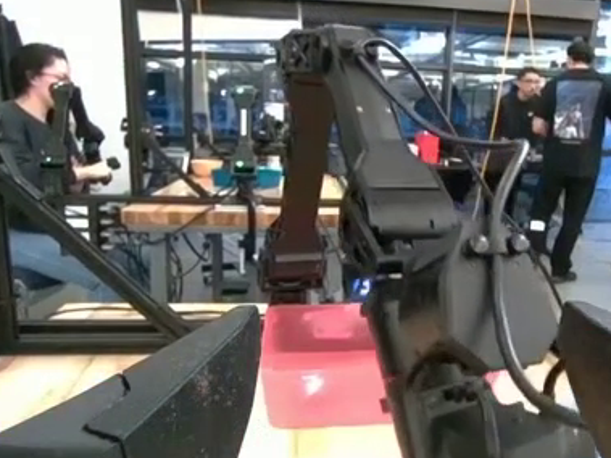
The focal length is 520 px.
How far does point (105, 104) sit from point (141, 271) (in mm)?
1527

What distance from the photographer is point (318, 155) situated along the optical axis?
57.0 centimetres

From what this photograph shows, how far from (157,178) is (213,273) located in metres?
0.524

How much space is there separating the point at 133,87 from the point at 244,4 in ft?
7.527

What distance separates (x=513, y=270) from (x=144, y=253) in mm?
1744

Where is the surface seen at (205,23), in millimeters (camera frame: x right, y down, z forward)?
(-785, -1652, 4389)

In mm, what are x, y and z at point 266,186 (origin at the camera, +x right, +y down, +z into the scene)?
(-134, -155, 1963)

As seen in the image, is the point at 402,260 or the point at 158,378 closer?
the point at 158,378

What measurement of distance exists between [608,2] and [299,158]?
5.261 m

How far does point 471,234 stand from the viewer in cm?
25.6

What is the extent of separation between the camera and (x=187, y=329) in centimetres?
69.5

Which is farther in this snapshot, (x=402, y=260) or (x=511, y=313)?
(x=402, y=260)

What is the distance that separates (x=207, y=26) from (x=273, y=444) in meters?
4.360

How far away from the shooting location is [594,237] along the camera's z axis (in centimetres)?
489.1

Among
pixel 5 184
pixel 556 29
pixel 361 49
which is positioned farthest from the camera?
pixel 556 29

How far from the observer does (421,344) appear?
0.879ft

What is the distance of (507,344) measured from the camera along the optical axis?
8.98 inches

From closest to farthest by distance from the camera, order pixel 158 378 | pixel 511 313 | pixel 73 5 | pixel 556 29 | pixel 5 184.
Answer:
pixel 158 378
pixel 511 313
pixel 5 184
pixel 73 5
pixel 556 29

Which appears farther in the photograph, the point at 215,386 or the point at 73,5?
the point at 73,5

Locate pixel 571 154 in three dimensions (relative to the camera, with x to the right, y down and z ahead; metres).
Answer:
(1.717, -0.487, 3.204)

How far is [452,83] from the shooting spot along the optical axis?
444.1cm

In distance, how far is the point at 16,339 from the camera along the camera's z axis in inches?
27.75

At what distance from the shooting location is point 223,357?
86 millimetres
